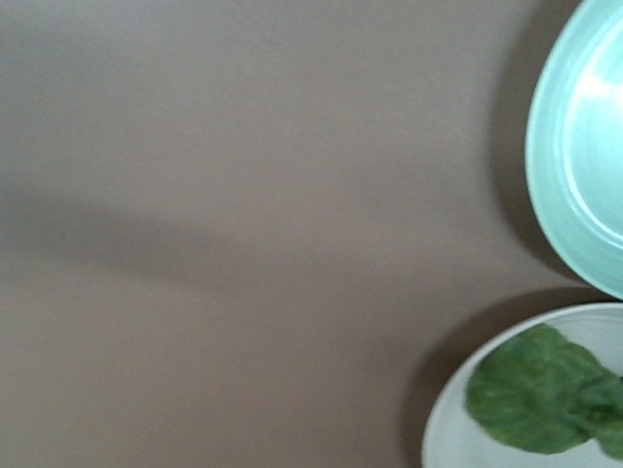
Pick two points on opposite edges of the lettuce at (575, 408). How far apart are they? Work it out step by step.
Physical size: about 6.7 cm
Edges: (562, 452), (593, 355)
Size in pixels = sqrt((593 - 562)^2 + (452 - 355)^2) = 102 px
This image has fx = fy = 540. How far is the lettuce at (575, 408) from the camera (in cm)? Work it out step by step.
Depth = focal length * physical size / size in pixels = 540 * 6.7 / 102 = 35.5 cm
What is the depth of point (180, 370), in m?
0.366
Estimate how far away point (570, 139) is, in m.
0.287
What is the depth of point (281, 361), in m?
0.359
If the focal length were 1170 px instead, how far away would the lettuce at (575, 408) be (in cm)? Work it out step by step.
Depth = focal length * physical size / size in pixels = 1170 * 6.7 / 102 = 76.9 cm
